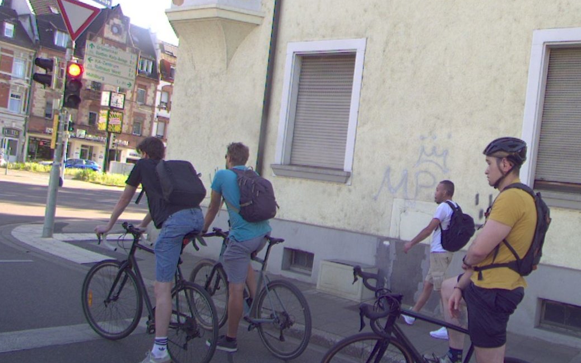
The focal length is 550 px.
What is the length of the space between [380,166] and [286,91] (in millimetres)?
2188

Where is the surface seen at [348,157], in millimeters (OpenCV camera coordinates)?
(867, -349, 8140)

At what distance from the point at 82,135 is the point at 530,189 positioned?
207ft

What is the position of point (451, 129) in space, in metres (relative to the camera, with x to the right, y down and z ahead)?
(2.14, -0.67, 7.13)

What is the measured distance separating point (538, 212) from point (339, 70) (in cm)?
590

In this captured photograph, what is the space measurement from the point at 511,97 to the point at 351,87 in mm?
2601

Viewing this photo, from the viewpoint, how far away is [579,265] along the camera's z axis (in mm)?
5914

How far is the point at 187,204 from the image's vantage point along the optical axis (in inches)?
178

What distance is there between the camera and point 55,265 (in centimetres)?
867

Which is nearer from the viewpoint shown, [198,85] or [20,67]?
[198,85]

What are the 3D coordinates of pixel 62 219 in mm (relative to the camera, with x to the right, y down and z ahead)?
(-5605, 931, 14999)

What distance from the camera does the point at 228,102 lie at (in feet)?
32.6

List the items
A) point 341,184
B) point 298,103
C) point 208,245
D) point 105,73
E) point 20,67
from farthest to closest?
point 20,67 → point 105,73 → point 298,103 → point 341,184 → point 208,245

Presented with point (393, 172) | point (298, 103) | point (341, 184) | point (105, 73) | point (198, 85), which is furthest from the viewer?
point (105, 73)

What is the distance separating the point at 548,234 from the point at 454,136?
416cm

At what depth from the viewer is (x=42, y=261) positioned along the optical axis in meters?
8.88

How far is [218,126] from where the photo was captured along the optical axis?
32.9 ft

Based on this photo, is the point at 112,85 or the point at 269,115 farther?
the point at 112,85

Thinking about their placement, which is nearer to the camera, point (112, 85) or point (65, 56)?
point (112, 85)

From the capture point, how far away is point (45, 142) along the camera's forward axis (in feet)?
201

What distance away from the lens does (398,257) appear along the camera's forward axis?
24.2ft

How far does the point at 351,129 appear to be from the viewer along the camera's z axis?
8.14 m

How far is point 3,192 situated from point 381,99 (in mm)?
16932
